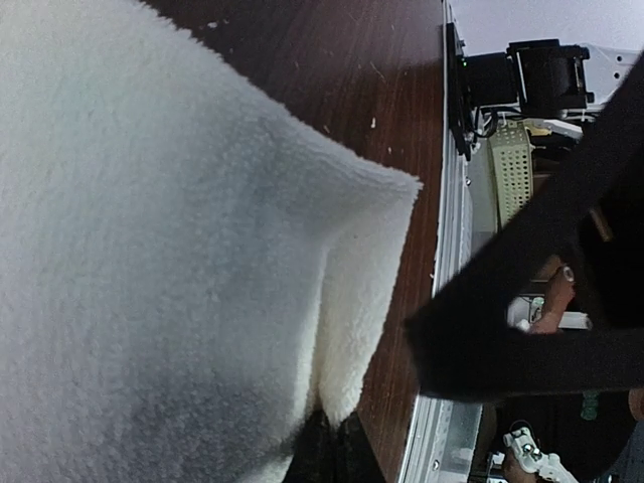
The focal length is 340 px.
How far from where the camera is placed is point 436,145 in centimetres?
24.8

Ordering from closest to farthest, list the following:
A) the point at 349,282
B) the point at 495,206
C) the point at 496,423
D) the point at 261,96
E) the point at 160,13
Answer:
the point at 160,13 → the point at 261,96 → the point at 349,282 → the point at 495,206 → the point at 496,423

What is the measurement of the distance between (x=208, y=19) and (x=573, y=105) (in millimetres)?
357

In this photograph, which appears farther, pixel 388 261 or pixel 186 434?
pixel 388 261

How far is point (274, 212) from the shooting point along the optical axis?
8.2 cm

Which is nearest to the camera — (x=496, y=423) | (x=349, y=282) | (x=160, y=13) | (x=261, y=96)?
(x=160, y=13)

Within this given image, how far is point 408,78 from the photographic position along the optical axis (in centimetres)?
19.7

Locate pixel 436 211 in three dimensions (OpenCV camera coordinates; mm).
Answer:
(78, -29, 239)

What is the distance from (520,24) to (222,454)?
27.65 inches

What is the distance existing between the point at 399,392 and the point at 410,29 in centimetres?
25.0

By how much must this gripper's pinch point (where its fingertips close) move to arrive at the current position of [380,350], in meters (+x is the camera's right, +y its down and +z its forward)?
(0.022, -0.007, 0.058)

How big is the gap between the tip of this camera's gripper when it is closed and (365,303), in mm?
39

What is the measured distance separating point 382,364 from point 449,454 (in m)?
0.264

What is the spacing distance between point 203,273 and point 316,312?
0.136 ft

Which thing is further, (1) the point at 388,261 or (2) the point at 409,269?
(2) the point at 409,269

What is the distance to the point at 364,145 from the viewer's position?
0.137 metres

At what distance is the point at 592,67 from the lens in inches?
9.28

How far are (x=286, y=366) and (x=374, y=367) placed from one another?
0.072 m

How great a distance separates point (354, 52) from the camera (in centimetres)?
13.2

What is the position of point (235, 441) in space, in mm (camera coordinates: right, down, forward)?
(-22, 44, 68)

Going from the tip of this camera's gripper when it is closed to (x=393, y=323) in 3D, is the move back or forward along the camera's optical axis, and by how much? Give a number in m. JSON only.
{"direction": "forward", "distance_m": 0.071}

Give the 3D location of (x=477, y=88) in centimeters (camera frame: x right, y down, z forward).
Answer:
(16.4, -18.2, 32.3)

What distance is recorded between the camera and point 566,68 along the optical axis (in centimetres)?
25.1

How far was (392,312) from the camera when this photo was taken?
163 millimetres

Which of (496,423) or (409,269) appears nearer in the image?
(409,269)

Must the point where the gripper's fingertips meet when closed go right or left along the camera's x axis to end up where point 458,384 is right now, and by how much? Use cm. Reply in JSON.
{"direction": "right", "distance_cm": 1.9}

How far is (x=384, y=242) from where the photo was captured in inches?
3.93
